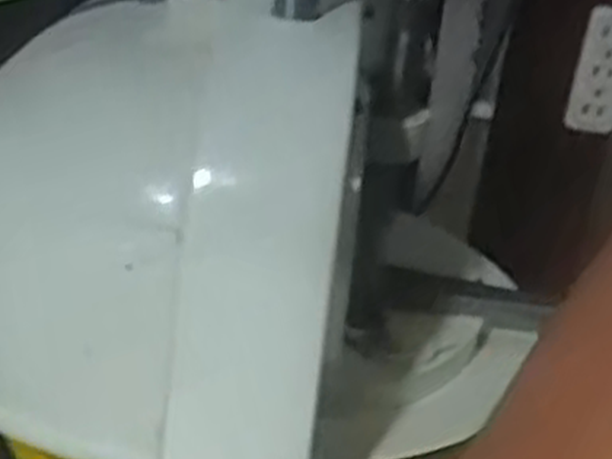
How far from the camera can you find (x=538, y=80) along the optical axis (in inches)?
37.50

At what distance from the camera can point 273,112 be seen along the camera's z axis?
0.592 metres

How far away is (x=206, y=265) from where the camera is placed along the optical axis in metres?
0.521

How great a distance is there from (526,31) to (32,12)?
1.480ft

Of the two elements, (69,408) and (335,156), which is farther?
(335,156)

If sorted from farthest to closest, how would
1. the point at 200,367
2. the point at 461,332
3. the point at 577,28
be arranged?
the point at 577,28 → the point at 461,332 → the point at 200,367

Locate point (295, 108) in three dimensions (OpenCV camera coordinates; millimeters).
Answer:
(-6, -69, 600)

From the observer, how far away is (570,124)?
0.919 meters

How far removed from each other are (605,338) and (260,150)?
1.030 feet

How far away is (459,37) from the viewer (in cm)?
91.7

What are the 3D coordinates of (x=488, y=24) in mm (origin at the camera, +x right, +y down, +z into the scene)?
(159, -179, 925)

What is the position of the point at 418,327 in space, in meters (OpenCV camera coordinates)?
(0.073, 0.063, 0.685)

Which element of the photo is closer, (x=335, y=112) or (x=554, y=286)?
(x=335, y=112)

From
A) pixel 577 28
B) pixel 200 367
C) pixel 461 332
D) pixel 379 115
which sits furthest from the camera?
pixel 577 28

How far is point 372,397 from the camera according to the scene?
0.636 m

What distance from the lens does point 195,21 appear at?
1.988ft

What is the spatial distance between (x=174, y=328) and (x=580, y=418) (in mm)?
238

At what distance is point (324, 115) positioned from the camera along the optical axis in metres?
0.616

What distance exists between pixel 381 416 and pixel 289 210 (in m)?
0.137

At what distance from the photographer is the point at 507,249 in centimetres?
97.7

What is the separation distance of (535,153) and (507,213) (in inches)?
2.40

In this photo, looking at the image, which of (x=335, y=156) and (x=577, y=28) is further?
(x=577, y=28)

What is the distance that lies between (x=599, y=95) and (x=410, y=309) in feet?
1.042
